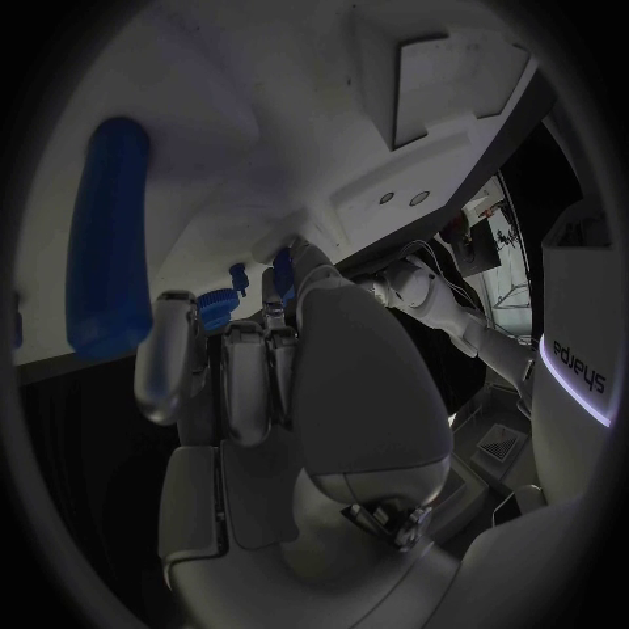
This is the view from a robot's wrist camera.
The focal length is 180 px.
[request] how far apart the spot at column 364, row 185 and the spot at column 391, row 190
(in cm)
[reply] Around 2.7 cm.
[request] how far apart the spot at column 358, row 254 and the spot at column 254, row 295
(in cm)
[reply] Around 18.0 cm.
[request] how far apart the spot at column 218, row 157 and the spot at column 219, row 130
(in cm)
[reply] Around 0.8 cm.
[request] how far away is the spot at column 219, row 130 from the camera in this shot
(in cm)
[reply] Around 3.3 cm.
